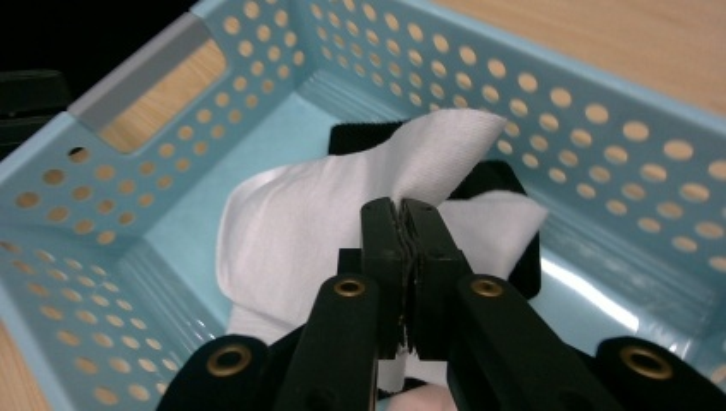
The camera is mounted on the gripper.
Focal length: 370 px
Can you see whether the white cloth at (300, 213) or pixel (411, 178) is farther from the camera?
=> the white cloth at (300, 213)
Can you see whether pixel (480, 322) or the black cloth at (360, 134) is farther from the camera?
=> the black cloth at (360, 134)
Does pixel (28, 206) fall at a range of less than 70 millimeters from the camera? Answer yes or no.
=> no
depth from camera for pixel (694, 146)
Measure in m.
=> roughly 0.130 meters
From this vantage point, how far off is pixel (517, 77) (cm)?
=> roughly 16.0 centimeters
